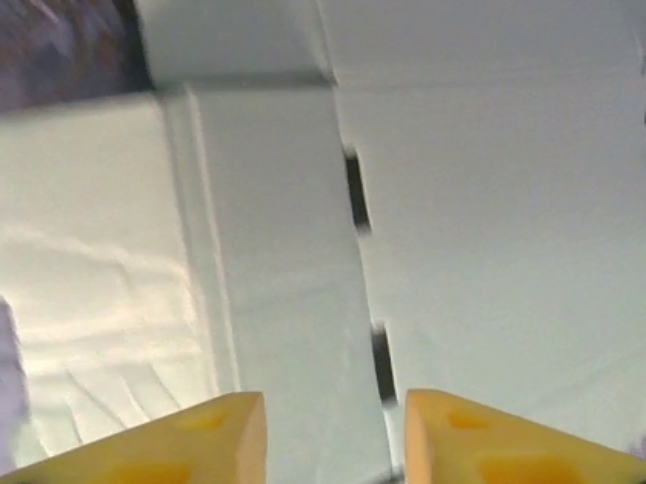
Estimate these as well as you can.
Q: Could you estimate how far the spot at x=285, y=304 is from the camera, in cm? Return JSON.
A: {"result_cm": 13.5}
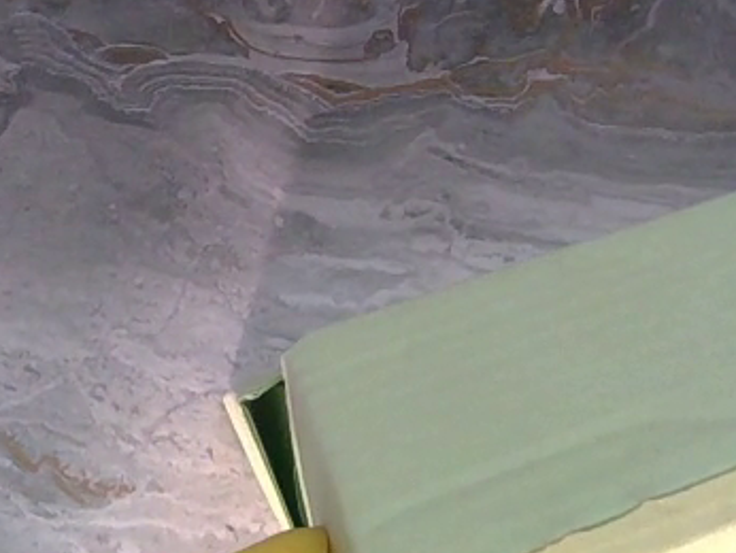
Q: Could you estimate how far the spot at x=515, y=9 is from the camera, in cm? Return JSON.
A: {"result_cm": 23.4}
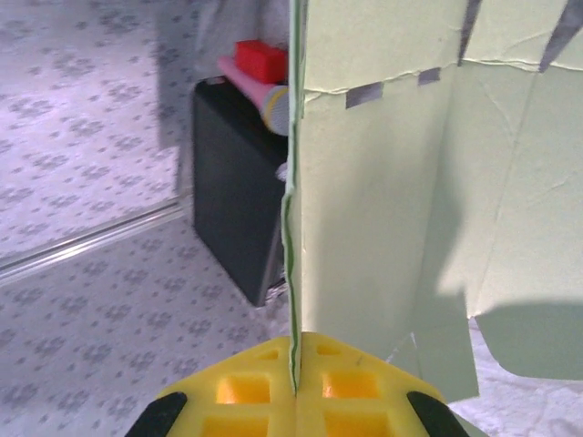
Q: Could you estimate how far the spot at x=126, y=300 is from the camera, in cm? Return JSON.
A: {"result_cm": 77.1}
